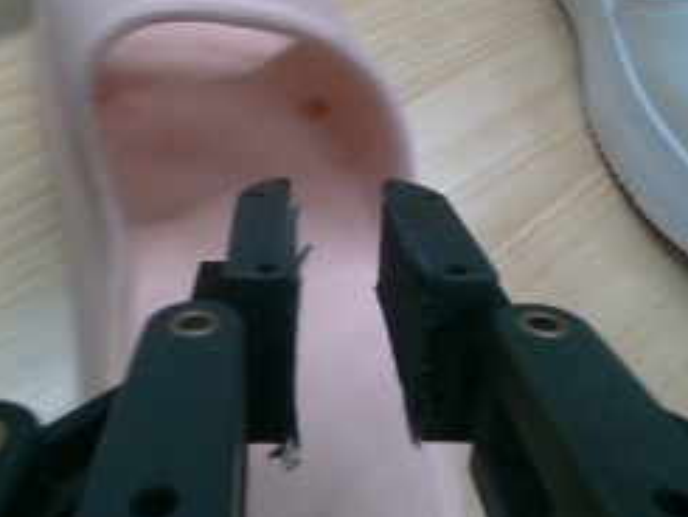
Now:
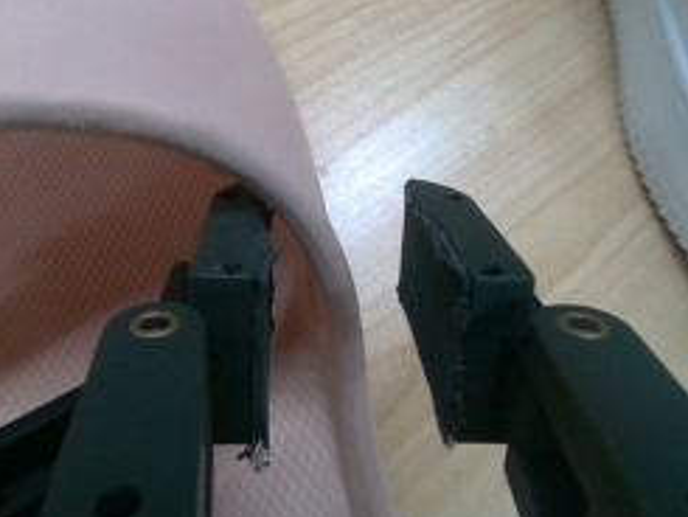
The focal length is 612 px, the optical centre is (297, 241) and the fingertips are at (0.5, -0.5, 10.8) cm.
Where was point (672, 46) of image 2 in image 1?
[618, 51]
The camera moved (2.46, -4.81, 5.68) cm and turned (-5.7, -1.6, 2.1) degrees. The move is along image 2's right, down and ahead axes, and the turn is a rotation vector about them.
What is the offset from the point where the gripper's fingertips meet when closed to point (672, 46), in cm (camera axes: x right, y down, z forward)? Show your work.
In image 1: (618, 51)
Lens distortion: small
Corrected for the turn = (618, 51) rotated by (5.7, 1.6, -2.1) degrees = (644, -35)
Shift in y = -35 - 46 = -81 px
Pixels from centre = -35 - 241 = -276 px
Depth = (focal length * move down - pixels from centre * move ahead) / shift = (612 * (-4.81) - (-276) * 5.68) / (-81) = (-2943.72 - (-1567.68)) / (-81) = -1376.04 / (-81) = 17.0 cm
Right of the camera ≈ 10.6 cm
Down from the camera ≈ -5.5 cm
Offset = (right, down, depth) - fingertips = (10.6, -5.5, 17.0) - (0.5, -0.5, 10.8) = (10.1, -5.0, 6.2) cm
Between the fingers? no
